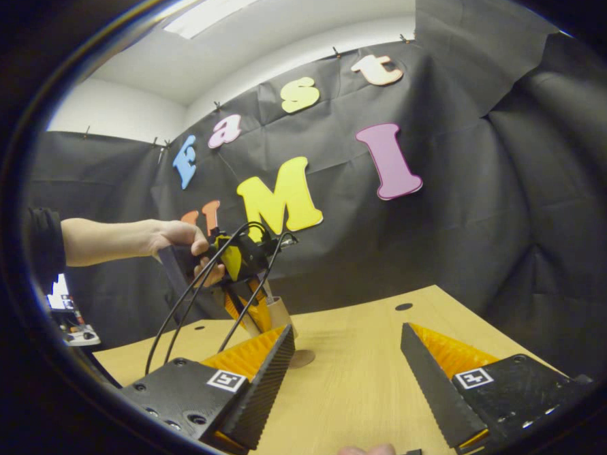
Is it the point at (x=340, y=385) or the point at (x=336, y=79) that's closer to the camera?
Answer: the point at (x=340, y=385)
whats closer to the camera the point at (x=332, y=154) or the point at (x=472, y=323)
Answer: the point at (x=472, y=323)
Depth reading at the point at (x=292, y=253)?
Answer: 31 inches
